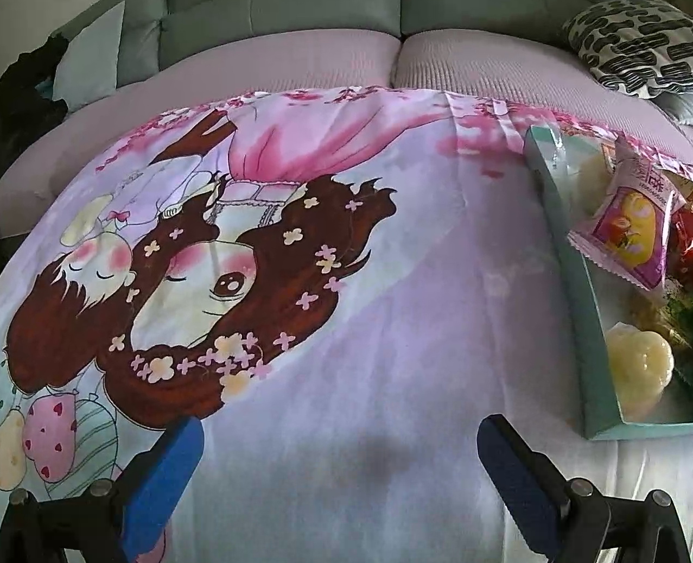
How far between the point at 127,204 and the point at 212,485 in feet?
0.779

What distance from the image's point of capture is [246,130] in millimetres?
288

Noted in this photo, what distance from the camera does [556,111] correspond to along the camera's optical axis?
0.304m

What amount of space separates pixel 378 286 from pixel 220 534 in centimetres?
14.2

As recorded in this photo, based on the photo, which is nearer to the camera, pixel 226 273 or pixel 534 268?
pixel 534 268

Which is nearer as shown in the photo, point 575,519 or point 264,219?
point 575,519

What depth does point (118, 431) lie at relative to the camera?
0.433 feet

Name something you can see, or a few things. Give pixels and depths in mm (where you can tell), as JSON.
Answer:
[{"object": "cartoon-print cloth", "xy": [285, 274], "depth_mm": 184}, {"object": "grey sofa", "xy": [285, 14]}, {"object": "tray", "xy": [576, 297], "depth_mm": 144}]

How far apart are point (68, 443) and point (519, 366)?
0.819ft

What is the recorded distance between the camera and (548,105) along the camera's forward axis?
0.331 m

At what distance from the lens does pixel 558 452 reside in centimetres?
11.0

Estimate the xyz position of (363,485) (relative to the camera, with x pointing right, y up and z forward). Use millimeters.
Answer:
(7, -80, 115)

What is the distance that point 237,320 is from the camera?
16.9cm

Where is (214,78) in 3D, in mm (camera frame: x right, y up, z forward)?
(-237, 385, 501)

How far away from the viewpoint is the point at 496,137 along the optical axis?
0.841 feet

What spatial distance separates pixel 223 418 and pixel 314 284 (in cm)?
8.3

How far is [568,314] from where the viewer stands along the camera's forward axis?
0.150m

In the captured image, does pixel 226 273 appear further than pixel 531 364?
Yes
